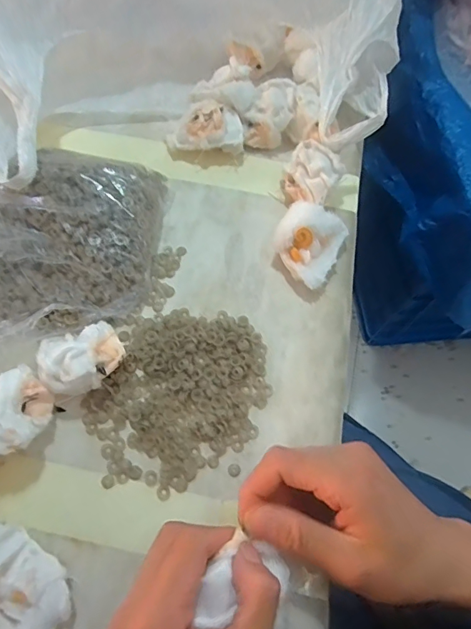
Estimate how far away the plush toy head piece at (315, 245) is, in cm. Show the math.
Edge pixels: (330, 211), (294, 279)
Real span: about 6.5 cm
Span in the image = sqrt((330 - 294)^2 + (279 - 211)^2) = 77 px
Focal length: about 440 px
Distance from the camera = focal length * real span / span in the image = 440 * 6.5 / 77 = 37.1 cm
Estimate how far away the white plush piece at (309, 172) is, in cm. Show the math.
Edge pixels: (325, 146), (291, 202)
Real span: about 5.9 cm
Span in the image = sqrt((325 - 291)^2 + (202 - 146)^2) = 66 px
Distance from the camera = focal length * real span / span in the image = 440 * 5.9 / 66 = 39.3 cm
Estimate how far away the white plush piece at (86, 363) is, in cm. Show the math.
Edge pixels: (37, 376), (124, 348)
Real span: about 6.7 cm
Span in the image = sqrt((124 - 37)^2 + (376 - 348)^2) = 91 px
Distance from the camera = focal length * real span / span in the image = 440 * 6.7 / 91 = 32.4 cm
